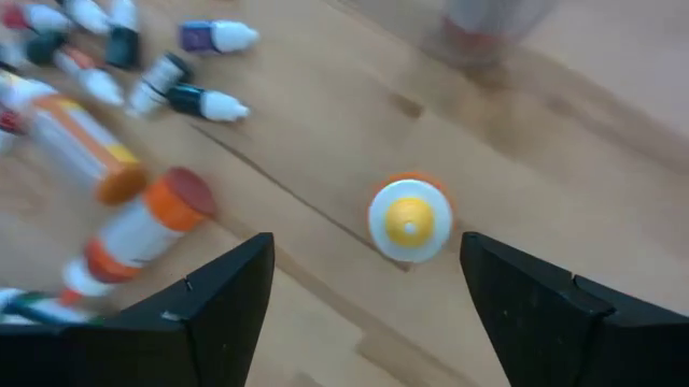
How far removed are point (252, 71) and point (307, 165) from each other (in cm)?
7.1

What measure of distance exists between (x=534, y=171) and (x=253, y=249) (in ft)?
0.56

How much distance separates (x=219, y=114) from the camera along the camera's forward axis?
0.703ft

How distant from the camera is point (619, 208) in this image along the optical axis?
18.9cm

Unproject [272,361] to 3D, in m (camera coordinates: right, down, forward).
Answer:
(-0.045, 0.107, 0.221)

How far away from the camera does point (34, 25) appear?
23.4 cm

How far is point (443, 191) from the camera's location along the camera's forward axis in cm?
20.5

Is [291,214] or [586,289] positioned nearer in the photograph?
[586,289]

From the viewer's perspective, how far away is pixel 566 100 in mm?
194

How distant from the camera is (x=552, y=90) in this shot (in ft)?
0.64

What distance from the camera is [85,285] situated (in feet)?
0.71

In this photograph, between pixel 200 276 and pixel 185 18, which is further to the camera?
pixel 185 18

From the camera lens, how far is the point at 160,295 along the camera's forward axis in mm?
66

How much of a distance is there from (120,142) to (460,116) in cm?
22.7

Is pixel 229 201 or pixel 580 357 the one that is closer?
pixel 580 357

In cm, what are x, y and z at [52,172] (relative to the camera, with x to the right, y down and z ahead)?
(-21.1, -1.5, 25.1)

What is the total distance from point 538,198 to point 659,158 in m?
0.06
